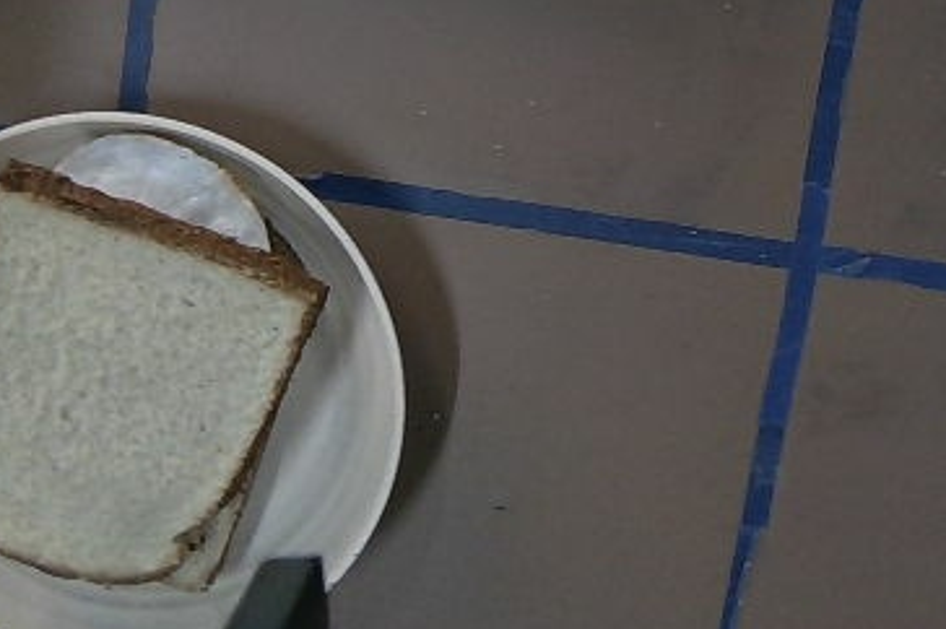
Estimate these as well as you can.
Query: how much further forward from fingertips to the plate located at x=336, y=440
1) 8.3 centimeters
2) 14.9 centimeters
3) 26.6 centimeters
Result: 3) 26.6 centimeters
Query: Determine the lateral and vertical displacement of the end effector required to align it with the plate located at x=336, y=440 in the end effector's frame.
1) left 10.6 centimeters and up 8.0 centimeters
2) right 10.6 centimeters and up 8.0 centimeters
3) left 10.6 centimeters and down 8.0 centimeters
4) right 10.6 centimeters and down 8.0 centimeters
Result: 3) left 10.6 centimeters and down 8.0 centimeters
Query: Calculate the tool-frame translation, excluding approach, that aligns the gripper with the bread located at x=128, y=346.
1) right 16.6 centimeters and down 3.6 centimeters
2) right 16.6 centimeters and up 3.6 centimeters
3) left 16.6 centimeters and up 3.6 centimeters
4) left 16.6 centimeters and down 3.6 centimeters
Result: 4) left 16.6 centimeters and down 3.6 centimeters
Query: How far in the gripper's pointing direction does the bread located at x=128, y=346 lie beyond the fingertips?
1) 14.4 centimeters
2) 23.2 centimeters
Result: 2) 23.2 centimeters
